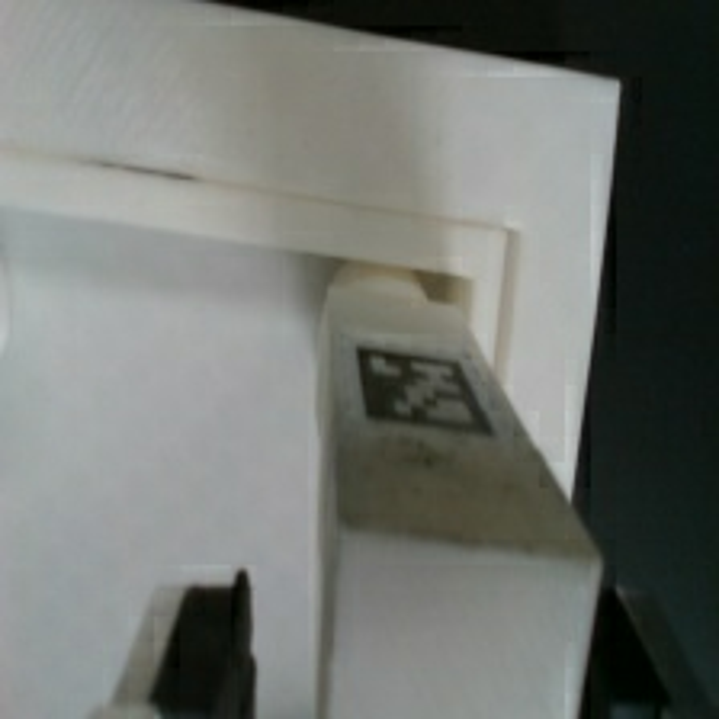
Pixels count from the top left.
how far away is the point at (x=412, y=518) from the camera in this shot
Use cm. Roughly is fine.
6 cm.
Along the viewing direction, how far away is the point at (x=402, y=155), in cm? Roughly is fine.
11 cm.
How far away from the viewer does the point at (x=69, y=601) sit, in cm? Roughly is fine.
15 cm.
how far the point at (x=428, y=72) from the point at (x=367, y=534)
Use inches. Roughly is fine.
3 in.
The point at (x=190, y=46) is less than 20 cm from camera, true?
Yes.
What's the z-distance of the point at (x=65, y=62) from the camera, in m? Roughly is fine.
0.10 m.
